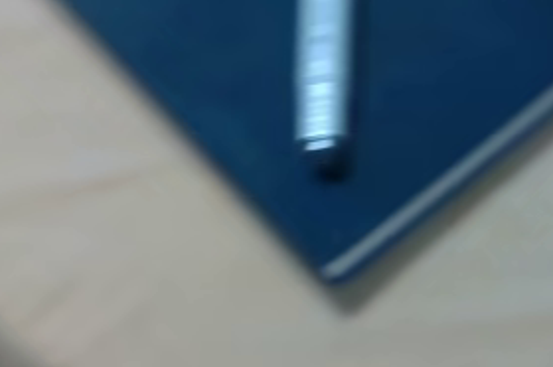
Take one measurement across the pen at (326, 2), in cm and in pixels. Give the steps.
Actual size ≈ 2.1 cm
Opposite edges: (300, 2), (353, 4)
Size in the image = √((353 - 300)² + (4 - 2)²) = 53 px
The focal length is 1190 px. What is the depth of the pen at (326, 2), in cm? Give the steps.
Depth = focal length × actual size / size in the image = 1190 × 2.1 / 53 = 47.2 cm
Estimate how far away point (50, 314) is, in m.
0.42
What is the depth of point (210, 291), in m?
0.42
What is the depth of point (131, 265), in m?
0.42
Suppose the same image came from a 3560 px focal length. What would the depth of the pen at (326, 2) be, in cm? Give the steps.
Depth = focal length × actual size / size in the image = 3560 × 2.1 / 53 = 141.1 cm
